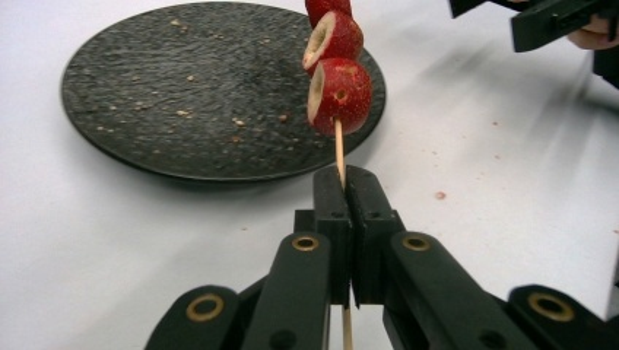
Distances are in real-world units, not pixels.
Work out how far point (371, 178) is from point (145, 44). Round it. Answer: 9 inches
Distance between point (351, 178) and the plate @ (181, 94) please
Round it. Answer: 6 inches
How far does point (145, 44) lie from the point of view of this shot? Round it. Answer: 9 inches
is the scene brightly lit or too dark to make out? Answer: brightly lit
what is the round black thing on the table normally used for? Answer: serving food
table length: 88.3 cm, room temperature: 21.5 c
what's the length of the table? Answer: 88.3 cm
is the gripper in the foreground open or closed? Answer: closed, holding a stick
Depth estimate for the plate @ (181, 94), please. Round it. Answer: 8 inches
